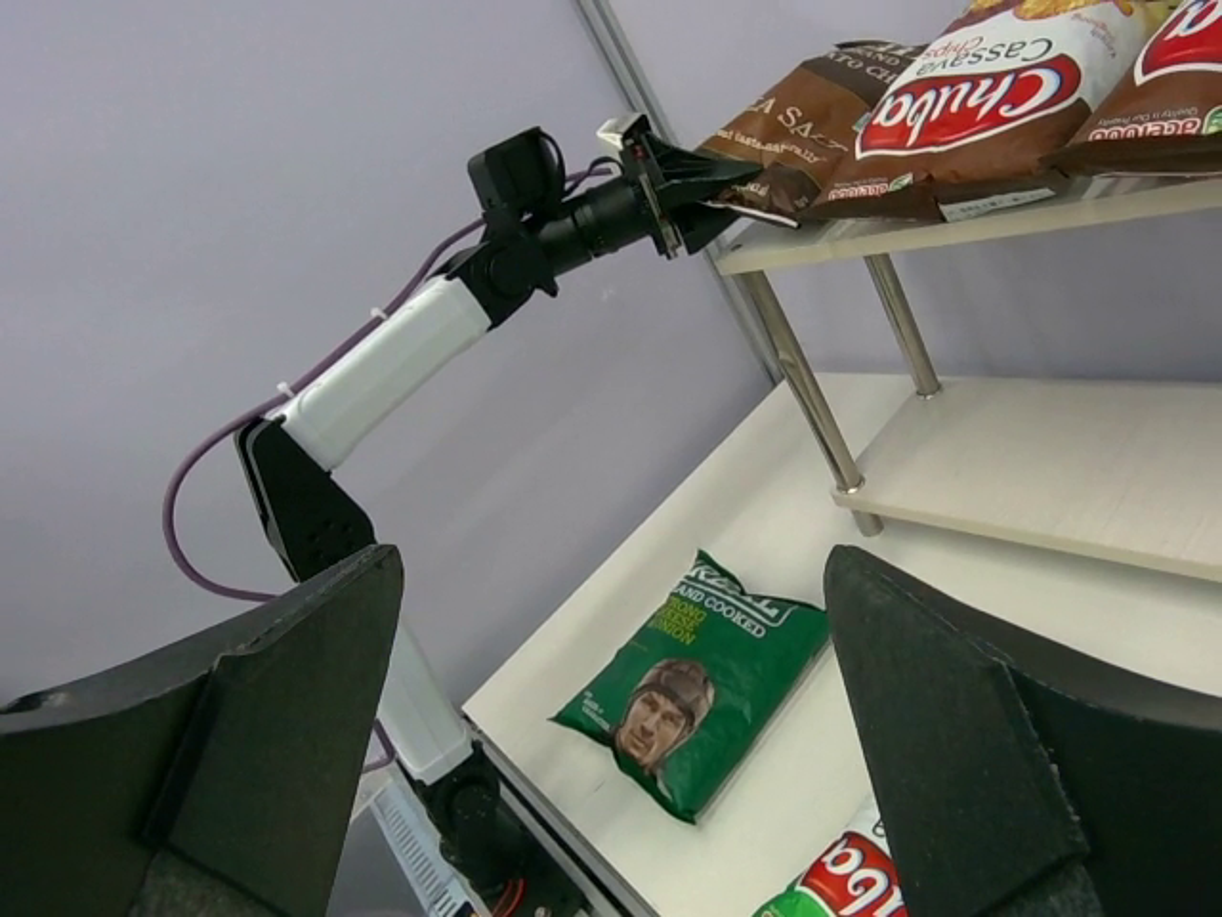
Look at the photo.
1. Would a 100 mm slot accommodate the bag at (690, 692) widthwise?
no
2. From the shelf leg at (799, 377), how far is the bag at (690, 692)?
That's roughly 310 mm.
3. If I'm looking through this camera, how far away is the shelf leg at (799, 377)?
It's roughly 710 mm from the lens.
